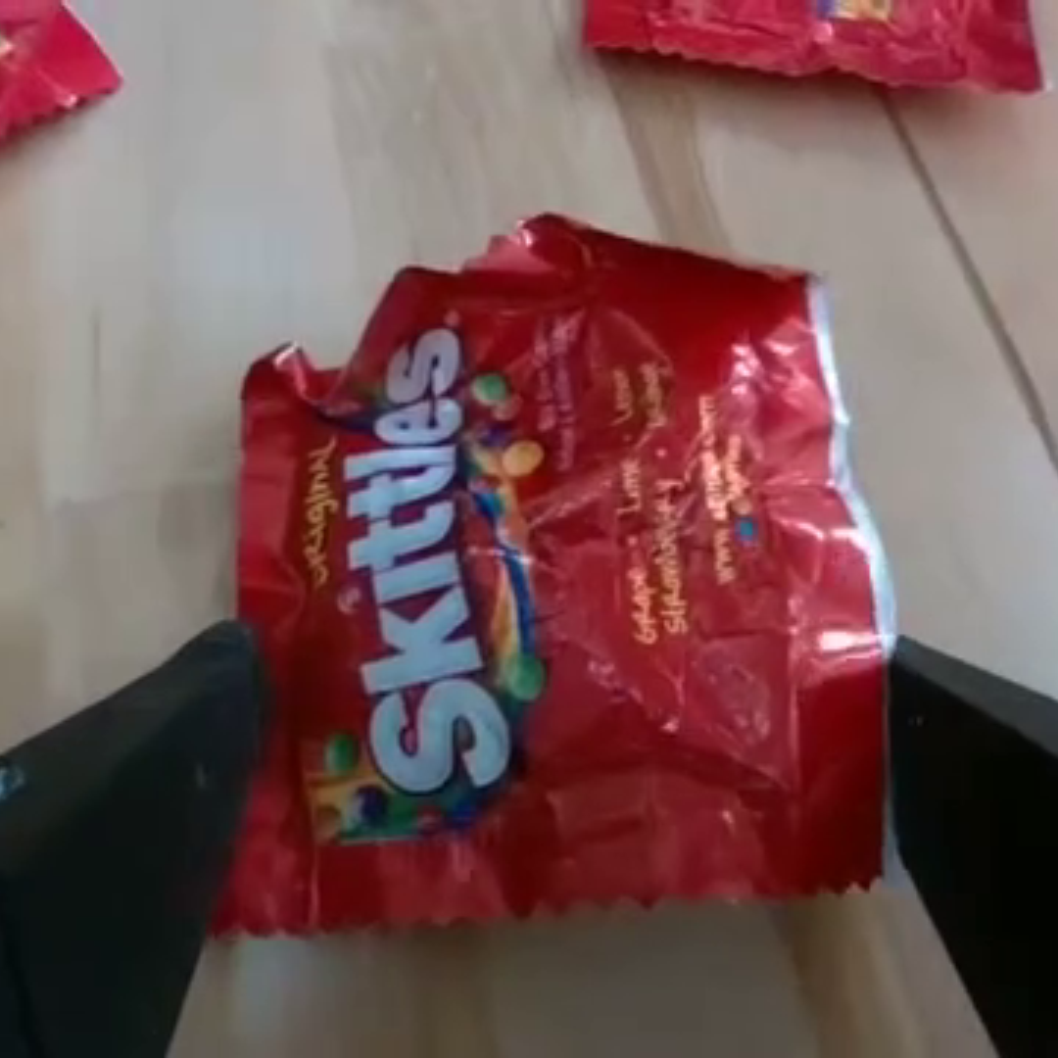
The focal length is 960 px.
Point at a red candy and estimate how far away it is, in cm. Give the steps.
Location: (568, 574)
Endpoints: (553, 216), (553, 912)
Span in pixels = 912 - 216 = 696 px
Real span ≈ 6.3 cm
Distance from the camera = focal length × real span / span in pixels = 960 × 6.3 / 696 = 8.7 cm
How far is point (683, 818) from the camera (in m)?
0.078
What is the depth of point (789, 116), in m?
0.123
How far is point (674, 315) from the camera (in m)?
0.087
